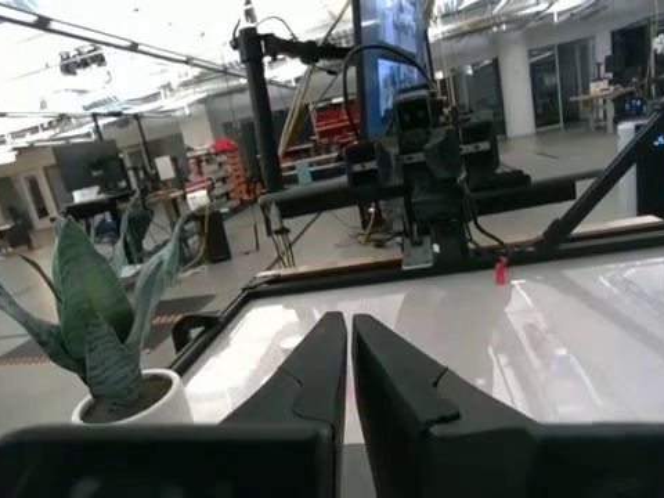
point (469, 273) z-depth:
0.54 m
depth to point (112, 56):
4.16 m
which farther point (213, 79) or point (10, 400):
point (213, 79)
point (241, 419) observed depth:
0.06 m
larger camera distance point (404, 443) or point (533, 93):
point (533, 93)
